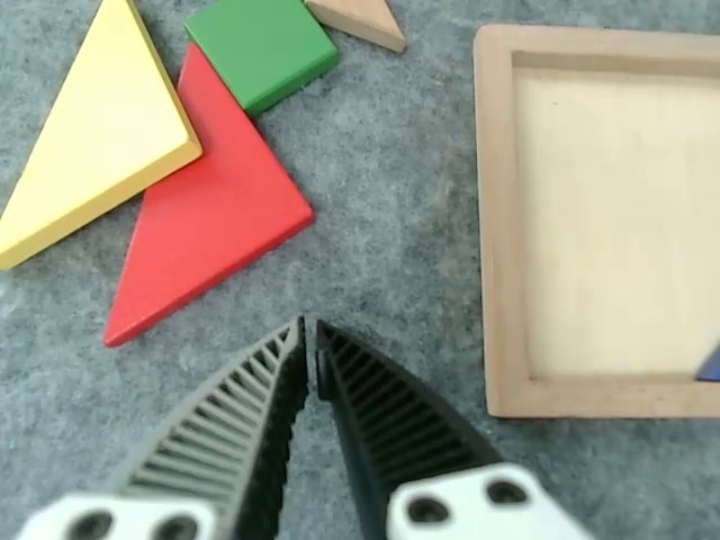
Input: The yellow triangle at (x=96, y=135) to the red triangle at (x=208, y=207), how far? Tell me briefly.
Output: 0.04 meters or so.
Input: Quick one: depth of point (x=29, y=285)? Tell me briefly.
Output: It's roughly 0.15 meters from the lens.
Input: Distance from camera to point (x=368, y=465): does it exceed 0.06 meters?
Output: Yes
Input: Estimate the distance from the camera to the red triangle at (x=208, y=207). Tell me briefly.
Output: The red triangle at (x=208, y=207) sits about 0.15 meters away.
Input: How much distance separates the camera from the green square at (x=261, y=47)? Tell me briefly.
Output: 0.16 meters from the camera.
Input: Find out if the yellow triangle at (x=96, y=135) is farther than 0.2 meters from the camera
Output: No
